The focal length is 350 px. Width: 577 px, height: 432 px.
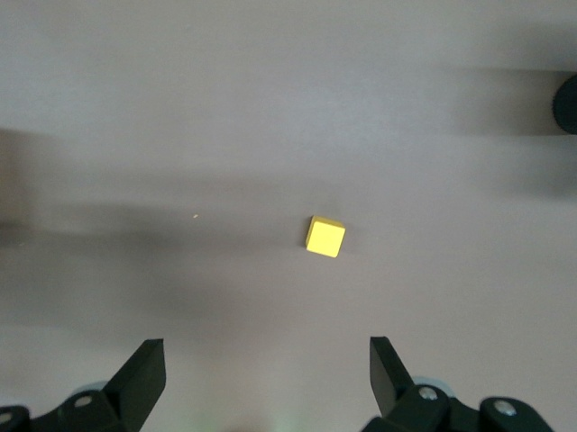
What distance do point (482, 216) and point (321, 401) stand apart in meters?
0.452

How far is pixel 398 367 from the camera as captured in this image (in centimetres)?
12.2

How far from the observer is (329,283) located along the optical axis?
0.616 m

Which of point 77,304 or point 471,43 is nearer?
point 471,43

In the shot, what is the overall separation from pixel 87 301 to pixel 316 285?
0.421m

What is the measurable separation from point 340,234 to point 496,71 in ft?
1.147

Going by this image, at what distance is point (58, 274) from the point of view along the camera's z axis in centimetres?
62.3

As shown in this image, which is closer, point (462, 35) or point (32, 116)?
point (462, 35)

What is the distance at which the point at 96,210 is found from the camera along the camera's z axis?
596 mm

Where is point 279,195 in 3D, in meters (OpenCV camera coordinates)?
(-0.020, -0.036, 0.585)

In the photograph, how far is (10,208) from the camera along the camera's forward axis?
598 mm

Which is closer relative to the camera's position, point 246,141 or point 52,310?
point 246,141

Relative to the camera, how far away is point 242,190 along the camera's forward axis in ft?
1.915

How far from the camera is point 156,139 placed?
56.8cm

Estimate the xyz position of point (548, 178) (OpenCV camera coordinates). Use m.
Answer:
(0.424, -0.064, 0.568)

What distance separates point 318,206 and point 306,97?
0.177m

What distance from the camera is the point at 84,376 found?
667mm

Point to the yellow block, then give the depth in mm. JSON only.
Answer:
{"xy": [325, 237], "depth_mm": 549}
